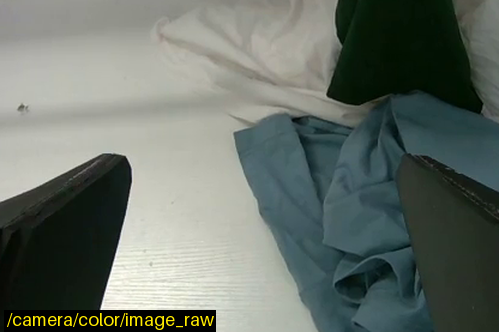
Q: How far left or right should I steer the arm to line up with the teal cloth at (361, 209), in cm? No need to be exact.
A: Right: 9 cm.
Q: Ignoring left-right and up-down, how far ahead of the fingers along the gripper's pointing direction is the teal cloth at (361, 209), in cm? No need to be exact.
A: Roughly 12 cm.
